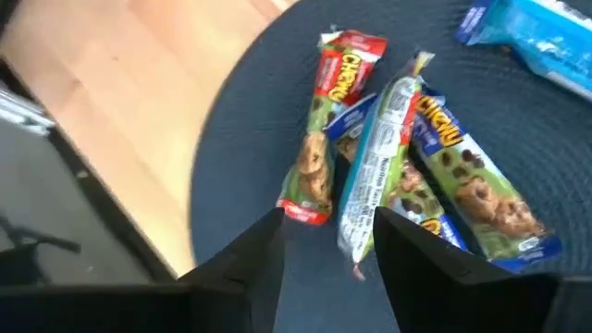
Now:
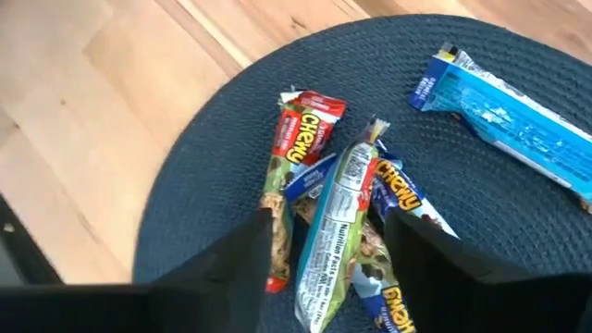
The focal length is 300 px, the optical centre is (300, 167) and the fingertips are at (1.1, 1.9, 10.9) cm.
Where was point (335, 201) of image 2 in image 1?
[377, 136]
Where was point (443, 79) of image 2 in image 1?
[494, 7]
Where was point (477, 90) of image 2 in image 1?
[532, 16]
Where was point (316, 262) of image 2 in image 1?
[358, 195]
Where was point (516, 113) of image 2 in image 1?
[575, 39]
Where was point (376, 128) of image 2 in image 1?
[421, 60]
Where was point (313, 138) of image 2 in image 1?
[354, 77]
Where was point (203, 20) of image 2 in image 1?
out of view
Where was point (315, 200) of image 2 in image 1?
[356, 139]
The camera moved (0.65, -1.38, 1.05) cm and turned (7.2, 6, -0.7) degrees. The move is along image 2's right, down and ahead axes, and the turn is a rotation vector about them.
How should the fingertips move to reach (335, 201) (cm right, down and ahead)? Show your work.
Same point in image 1: (377, 136)
Lens distortion: small
Without the rotation = (377, 136) rotated by (-7.2, -6, 0.7) degrees = (344, 175)
Parallax in y = 175 - 201 = -26 px
Pixels from centre = 175 - 167 = 8 px
Depth = (focal length * move down - pixels from centre * move ahead) / parallax = (300 * (-1.38) - 8 * 1.05) / (-26) = (-414 - 8.4) / (-26) = -422.4 / (-26) = 16.2 cm
Right of the camera = (x - centre x) * depth / focal length = (335 - 300) * 16.2 / 300 = 1.9 cm
Down from the camera = (y - centre y) * depth / focal length = (201 - 167) * 16.2 / 300 = 1.8 cm
From the fingertips = (right, down, depth) - fingertips = (1.9, 1.8, 16.2) - (1.1, 1.9, 10.9) = (0.8, -0.1, 5.3) cm
Between the fingers? no
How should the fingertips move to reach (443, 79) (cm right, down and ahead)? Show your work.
Same point in image 1: (494, 7)
Lens distortion: small
Without the rotation = (494, 7) rotated by (-7.2, -6, 0.7) degrees = (445, 62)
Parallax in y = 62 - 79 = -17 px
Pixels from centre = 62 - 167 = -105 px
Depth = (focal length * move down - pixels from centre * move ahead) / parallax = (300 * (-1.38) - (-105) * 1.05) / (-17) = (-414 - (-110.25)) / (-17) = -303.75 / (-17) = 17.9 cm
Right of the camera ~ 8.6 cm
Down from the camera ~ -5.4 cm
From the fingertips = (right, down, depth) - fingertips = (8.6, -5.4, 17.9) - (1.1, 1.9, 10.9) = (7.5, -7.3, 7.0) cm
Between the fingers? no
